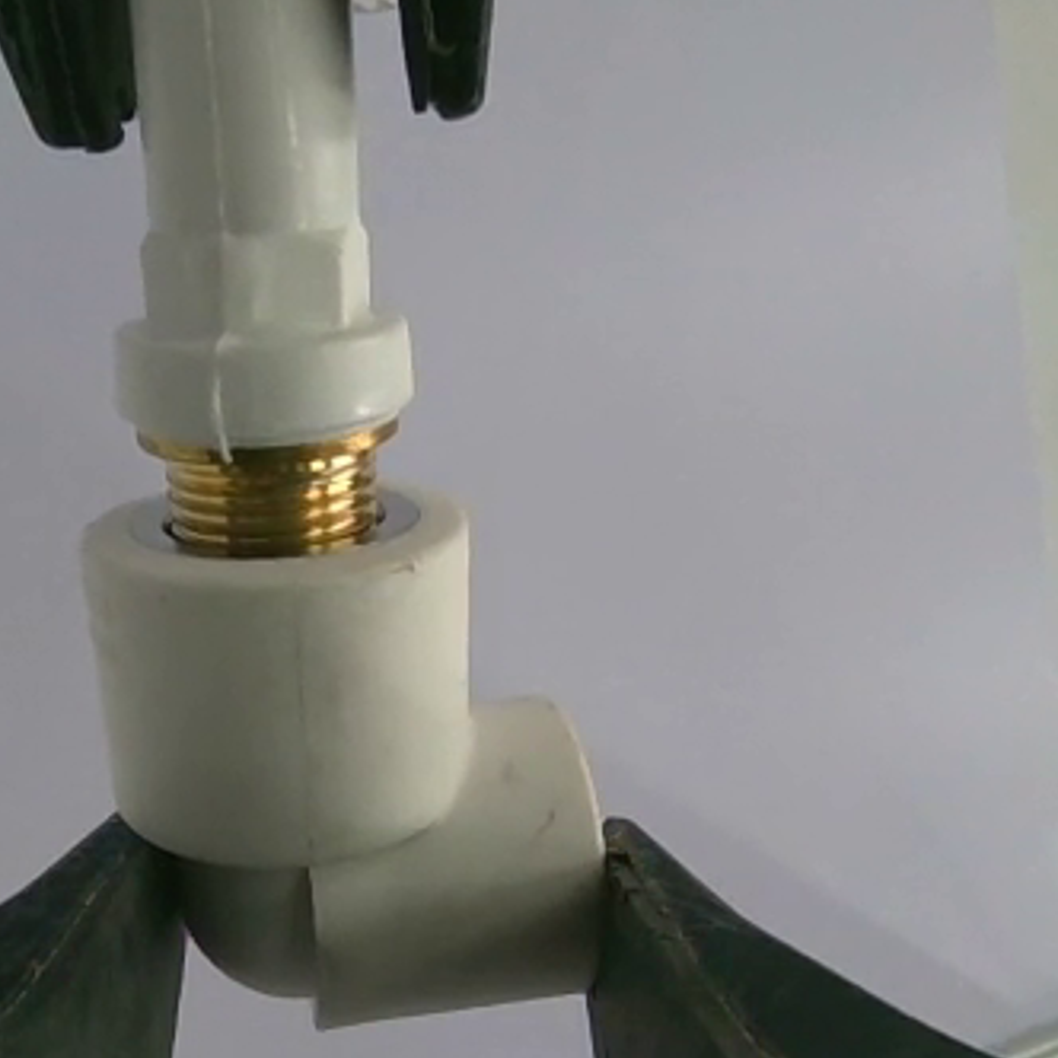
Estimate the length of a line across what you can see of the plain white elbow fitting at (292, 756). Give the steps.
Real size ≈ 4.6 cm
Endpoints: (116, 781), (561, 718)
Size in pixels = √((561 − 116)² + (781 − 718)²) = 449 px
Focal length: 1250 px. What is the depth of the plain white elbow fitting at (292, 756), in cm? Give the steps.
Distance = focal length × real size ÷ size in pixels = 1250 × 4.6 ÷ 449 = 12.8 cm
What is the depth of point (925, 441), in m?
0.790
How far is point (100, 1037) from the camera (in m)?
0.096
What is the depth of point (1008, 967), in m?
0.924
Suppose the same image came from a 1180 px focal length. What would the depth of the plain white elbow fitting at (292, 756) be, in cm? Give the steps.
Distance = focal length × real size ÷ size in pixels = 1180 × 4.6 ÷ 449 = 12.1 cm
